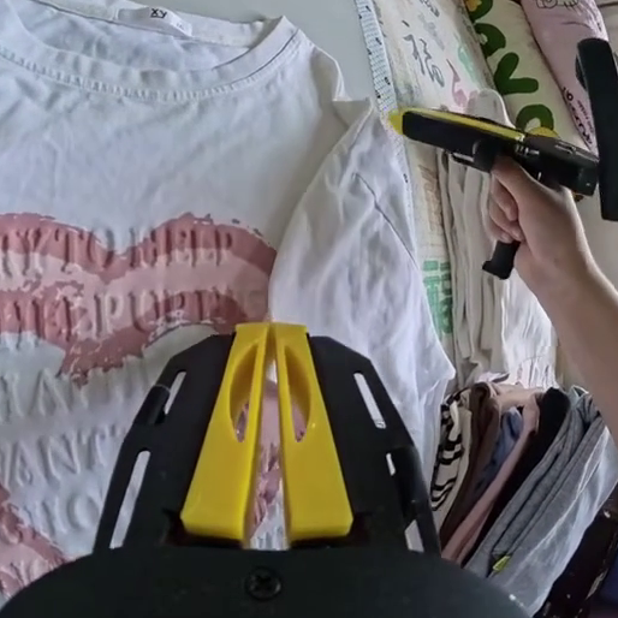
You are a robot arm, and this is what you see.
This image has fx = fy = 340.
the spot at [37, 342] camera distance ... 103 mm
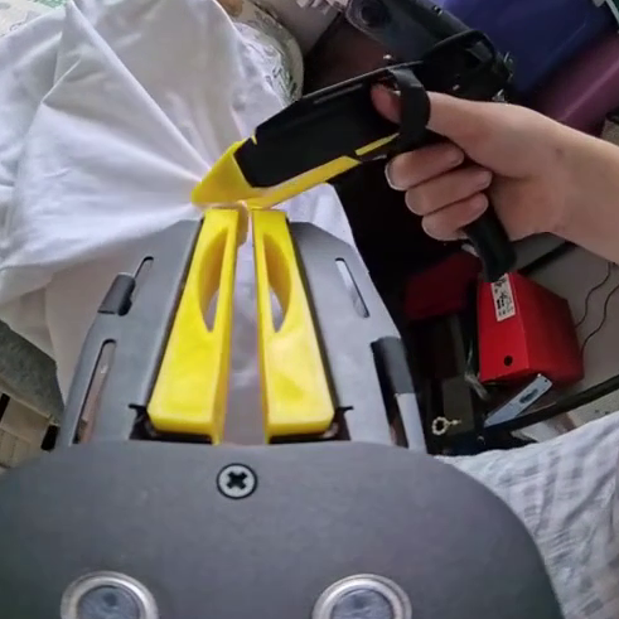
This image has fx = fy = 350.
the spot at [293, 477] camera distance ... 56 mm
